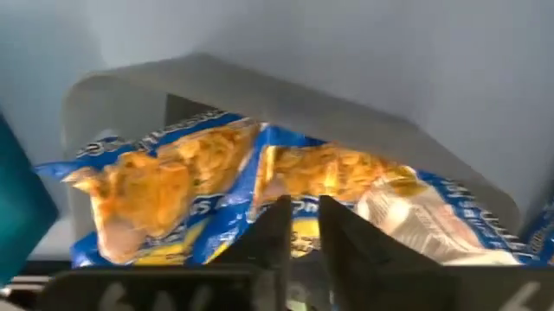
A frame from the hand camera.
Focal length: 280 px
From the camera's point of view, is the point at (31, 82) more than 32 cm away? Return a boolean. False
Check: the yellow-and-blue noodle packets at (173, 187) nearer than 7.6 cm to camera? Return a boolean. False
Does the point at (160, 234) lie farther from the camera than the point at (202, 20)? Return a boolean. False
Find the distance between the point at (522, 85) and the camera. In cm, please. 16.2 cm.
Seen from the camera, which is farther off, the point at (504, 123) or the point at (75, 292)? The point at (504, 123).
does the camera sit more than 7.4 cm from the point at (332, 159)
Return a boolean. True
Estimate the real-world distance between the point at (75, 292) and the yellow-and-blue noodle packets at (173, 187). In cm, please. 9.5 cm.
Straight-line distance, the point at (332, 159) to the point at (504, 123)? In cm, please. 11.8 cm.
